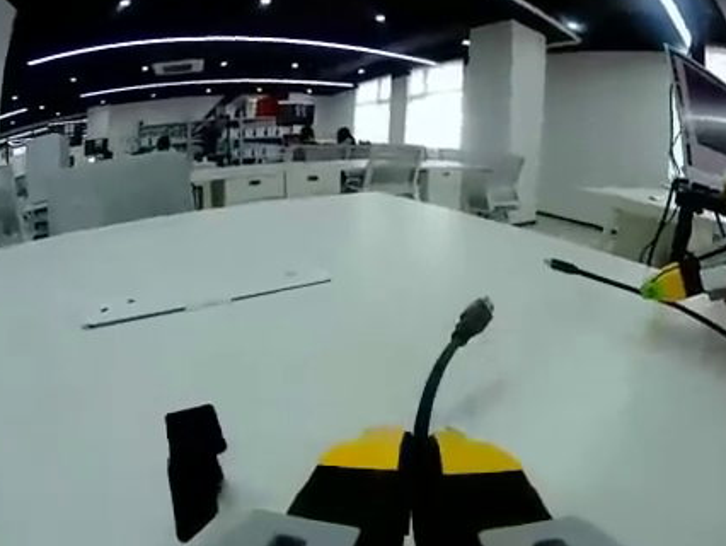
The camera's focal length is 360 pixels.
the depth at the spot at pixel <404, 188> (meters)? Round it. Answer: 2.7 m.
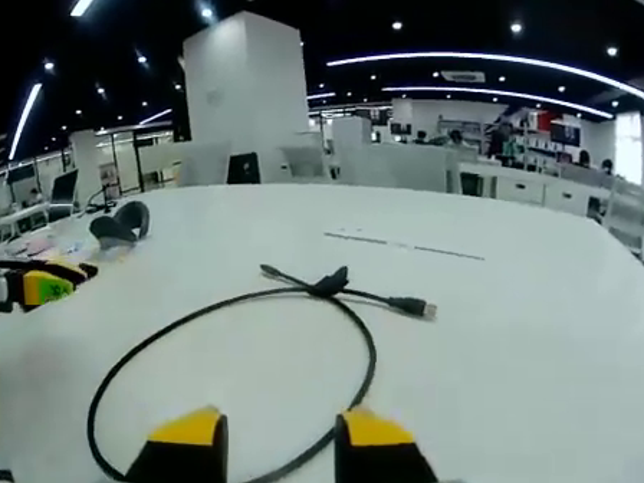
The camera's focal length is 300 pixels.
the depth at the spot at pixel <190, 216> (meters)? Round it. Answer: 0.8 m.
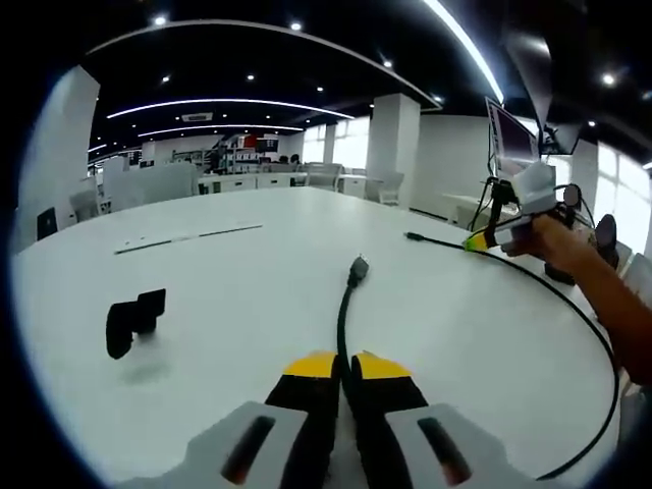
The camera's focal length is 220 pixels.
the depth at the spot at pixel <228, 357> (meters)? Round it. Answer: 0.1 m.
